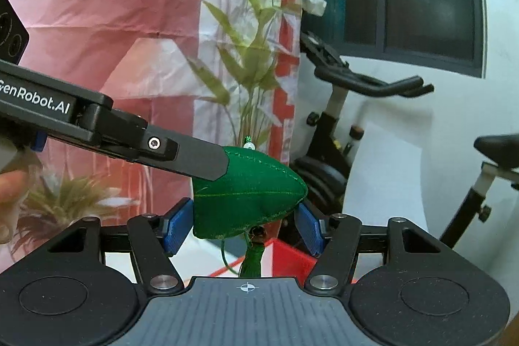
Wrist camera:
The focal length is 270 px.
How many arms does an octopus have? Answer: An octopus has eight arms.
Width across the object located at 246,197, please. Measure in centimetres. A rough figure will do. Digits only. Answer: 4
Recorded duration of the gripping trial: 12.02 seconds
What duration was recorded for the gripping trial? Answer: 12.02 seconds.
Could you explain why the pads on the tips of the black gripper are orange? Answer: The pads on the gripper tips are blue rather than orange.
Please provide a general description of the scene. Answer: A black gripper in the foreground holds a soft, green stitched item between its two jaws, while a dark arm bearing white lettering extends in from the left. Behind it are a pinkish-red and white hanging printed with plants, a red-edged object, and an exercise bike near a pale wall with a window.
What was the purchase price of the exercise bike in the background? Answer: The price of the exercise bike cannot be determined from the photo.
